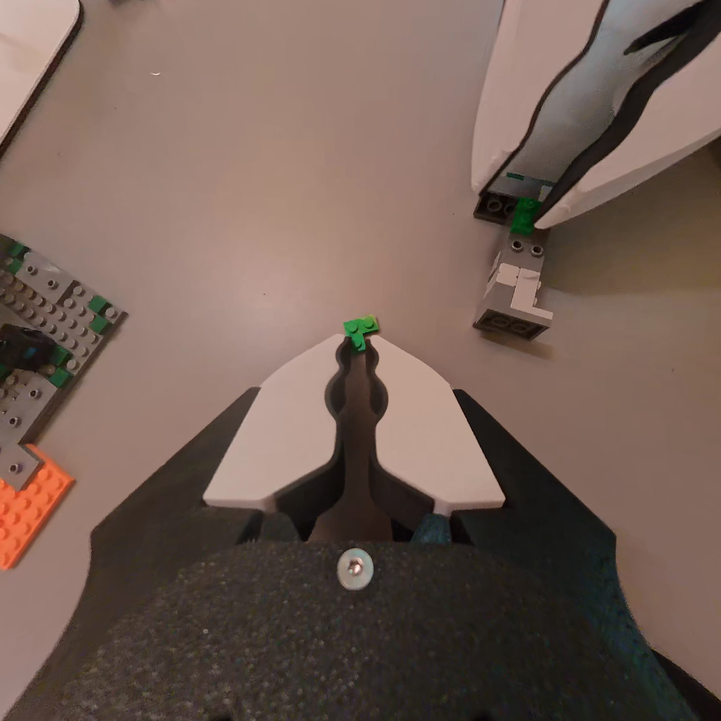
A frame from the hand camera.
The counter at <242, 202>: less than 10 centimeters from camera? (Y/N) N
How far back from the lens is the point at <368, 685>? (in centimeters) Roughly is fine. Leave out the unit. 4
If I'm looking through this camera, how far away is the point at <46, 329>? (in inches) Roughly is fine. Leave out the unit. 6
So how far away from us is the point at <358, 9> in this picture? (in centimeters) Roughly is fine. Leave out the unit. 18
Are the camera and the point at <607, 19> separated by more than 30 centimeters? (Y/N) N
